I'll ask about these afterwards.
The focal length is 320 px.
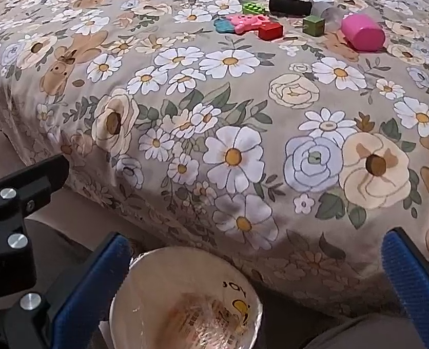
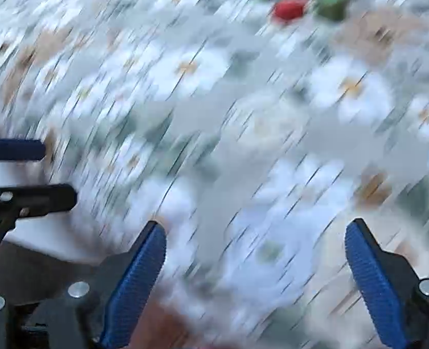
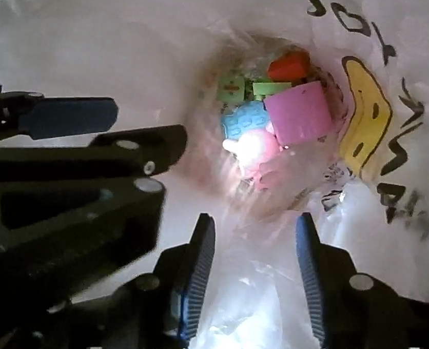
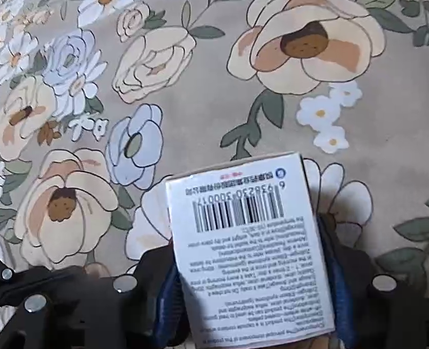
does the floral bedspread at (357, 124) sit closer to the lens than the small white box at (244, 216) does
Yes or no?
no

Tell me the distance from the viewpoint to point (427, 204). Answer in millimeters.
114 mm, roughly.

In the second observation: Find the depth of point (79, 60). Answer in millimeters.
Roughly 352 mm.

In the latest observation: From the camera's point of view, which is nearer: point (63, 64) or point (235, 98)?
Pretty sure it's point (235, 98).

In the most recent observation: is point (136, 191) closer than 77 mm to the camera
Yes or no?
no

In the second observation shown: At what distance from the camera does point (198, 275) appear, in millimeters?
215 mm from the camera.

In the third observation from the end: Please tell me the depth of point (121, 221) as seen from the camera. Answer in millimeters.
Roughly 255 mm.

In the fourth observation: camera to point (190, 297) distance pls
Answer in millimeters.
Its depth is about 90 mm.

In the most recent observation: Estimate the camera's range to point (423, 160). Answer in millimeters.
Maybe 121 mm.

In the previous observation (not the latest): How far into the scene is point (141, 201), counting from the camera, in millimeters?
The depth is 67 mm.

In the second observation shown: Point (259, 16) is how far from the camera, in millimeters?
The camera is 359 mm from point (259, 16).

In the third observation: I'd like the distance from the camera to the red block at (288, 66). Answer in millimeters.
Approximately 295 mm.

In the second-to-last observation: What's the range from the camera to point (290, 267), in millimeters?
Close to 173 mm.

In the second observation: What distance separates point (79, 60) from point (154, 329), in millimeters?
They're about 514 mm apart.

